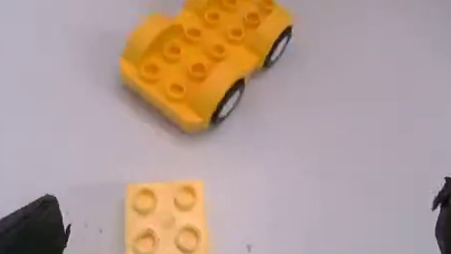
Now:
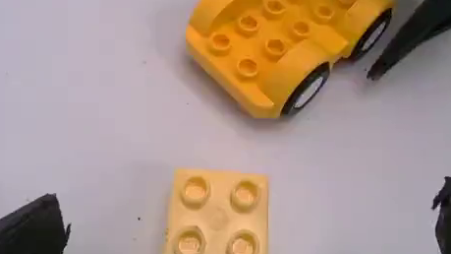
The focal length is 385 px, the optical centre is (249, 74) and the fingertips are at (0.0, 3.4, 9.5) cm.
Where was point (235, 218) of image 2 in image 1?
[179, 217]
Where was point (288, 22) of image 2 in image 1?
[206, 45]
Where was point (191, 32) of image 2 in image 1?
[124, 64]
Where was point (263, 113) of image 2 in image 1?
[194, 128]
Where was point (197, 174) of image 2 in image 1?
[144, 186]
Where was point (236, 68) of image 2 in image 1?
[166, 92]
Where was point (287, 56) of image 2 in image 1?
[209, 77]
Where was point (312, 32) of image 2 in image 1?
[228, 53]
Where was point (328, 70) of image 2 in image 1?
[244, 84]
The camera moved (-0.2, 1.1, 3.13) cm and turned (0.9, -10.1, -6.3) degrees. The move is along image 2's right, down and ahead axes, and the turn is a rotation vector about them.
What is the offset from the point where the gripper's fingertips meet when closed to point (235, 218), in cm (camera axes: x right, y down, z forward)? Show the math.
Same point in image 1: (179, 217)
Lens distortion: small
With the camera's turn undone = (179, 217) rotated by (-0.9, 10.1, 6.3) degrees = (232, 216)
Disparity in x = 232 - 235 = -3 px, too small to triangulate
Estimated depth ≈ 12.1 cm
Right of the camera = (x - centre x) * depth / focal length = (235 - 249) * 12.1 / 385 = -0.4 cm
Down from the camera = (y - centre y) * depth / focal length = (218 - 74) * 12.1 / 385 = 4.5 cm
Offset = (right, down, depth) - fingertips = (-0.4, 4.5, 12.1) - (0.0, 3.4, 9.5) = (-0.4, 1.1, 2.6) cm
Between the fingers? no
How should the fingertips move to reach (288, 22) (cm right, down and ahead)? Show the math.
Same point in image 1: (206, 45)
Lens distortion: small
With the camera's turn undone = (206, 45) rotated by (-0.9, 10.1, 6.3) degrees = (277, 50)
Disparity in y = 50 - 22 = 28 px
Pixels from centre = 50 - 74 = -24 px
Depth = (focal length * move down - pixels from centre * move ahead) / disparity = (385 * 1.1 - (-24) * 3.13) / 28 = (423.5 - (-75.12)) / 28 = 498.62 / 28 = 17.8 cm
Right of the camera = (x - centre x) * depth / focal length = (288 - 249) * 17.8 / 385 = 1.8 cm
Down from the camera = (y - centre y) * depth / focal length = (22 - 74) * 17.8 / 385 = -2.4 cm
Offset = (right, down, depth) - fingertips = (1.8, -2.4, 17.8) - (0.0, 3.4, 9.5) = (1.8, -5.8, 8.3) cm
Between the fingers? no
